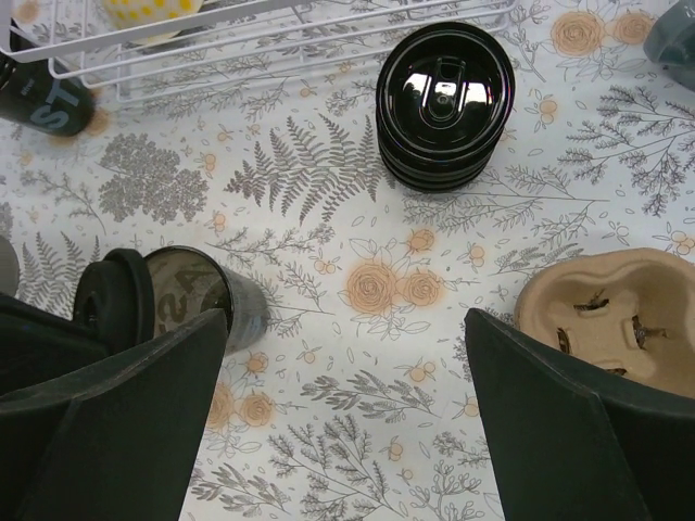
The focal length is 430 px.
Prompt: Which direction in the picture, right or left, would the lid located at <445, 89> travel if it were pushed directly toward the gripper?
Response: left

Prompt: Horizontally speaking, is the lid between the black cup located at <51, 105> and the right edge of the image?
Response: yes

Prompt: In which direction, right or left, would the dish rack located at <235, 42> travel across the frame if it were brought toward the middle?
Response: right

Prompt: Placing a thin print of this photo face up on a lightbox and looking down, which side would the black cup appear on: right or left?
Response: left

